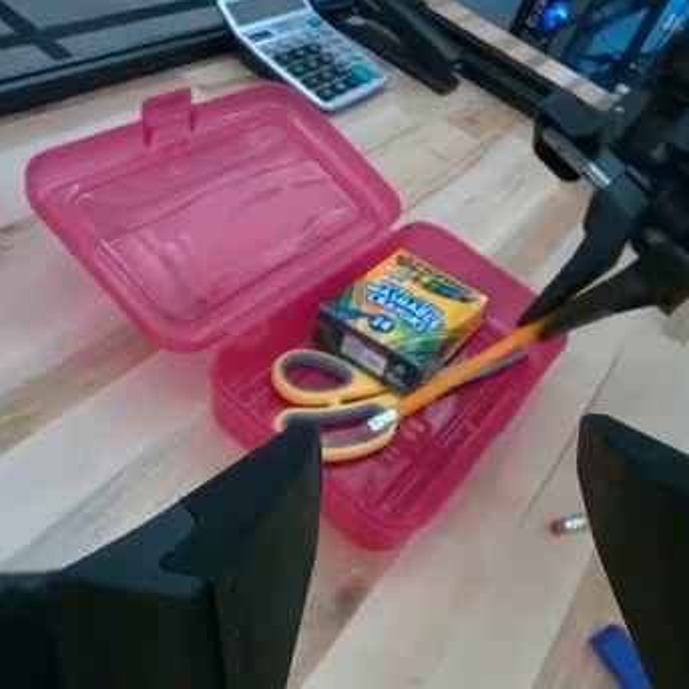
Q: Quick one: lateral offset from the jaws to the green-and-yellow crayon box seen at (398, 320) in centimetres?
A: 0.6 centimetres to the left
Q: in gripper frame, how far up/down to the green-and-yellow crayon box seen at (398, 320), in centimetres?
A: 7.0 centimetres down
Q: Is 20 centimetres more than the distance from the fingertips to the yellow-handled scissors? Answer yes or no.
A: no
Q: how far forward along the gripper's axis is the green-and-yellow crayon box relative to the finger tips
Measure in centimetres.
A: 27.2 centimetres
